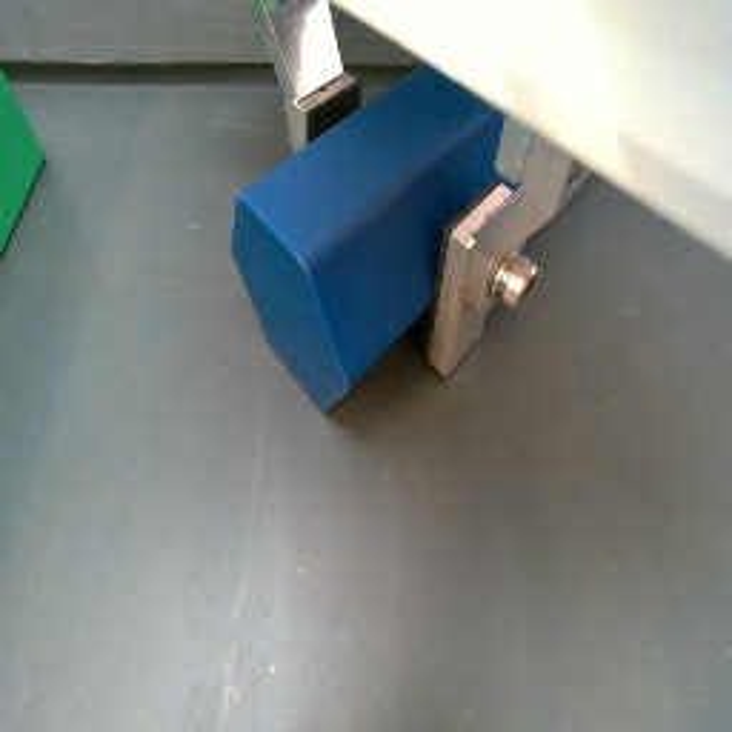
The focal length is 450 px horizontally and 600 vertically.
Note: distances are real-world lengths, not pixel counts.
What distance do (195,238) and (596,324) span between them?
0.469ft

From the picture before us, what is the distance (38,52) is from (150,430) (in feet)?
0.591

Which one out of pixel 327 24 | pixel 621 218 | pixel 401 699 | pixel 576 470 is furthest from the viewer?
pixel 621 218

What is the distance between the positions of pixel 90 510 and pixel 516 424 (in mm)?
120

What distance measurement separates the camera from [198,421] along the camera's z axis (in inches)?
5.22

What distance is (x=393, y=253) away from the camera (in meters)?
0.118

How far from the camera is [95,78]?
0.220 m

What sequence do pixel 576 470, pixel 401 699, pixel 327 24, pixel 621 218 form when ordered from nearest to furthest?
1. pixel 401 699
2. pixel 576 470
3. pixel 327 24
4. pixel 621 218

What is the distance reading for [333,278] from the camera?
10.8cm

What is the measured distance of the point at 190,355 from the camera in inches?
5.65

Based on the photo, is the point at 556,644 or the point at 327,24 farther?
the point at 327,24

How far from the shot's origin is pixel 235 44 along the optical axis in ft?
0.685

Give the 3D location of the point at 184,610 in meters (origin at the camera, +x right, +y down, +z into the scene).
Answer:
(-0.042, 0.044, 0.109)

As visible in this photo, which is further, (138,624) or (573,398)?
(573,398)

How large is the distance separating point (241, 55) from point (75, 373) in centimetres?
13.5

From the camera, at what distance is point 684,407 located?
0.131m

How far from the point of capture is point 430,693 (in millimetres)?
99

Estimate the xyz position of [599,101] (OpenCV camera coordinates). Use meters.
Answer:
(0.034, -0.029, 0.063)

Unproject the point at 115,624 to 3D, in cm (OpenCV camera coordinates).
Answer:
(-5.9, 4.7, 10.8)

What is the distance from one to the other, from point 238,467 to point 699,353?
0.471 feet

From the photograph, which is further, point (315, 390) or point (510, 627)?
point (315, 390)

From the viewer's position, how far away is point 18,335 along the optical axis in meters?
0.149

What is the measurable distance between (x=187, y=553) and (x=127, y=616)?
0.056 ft
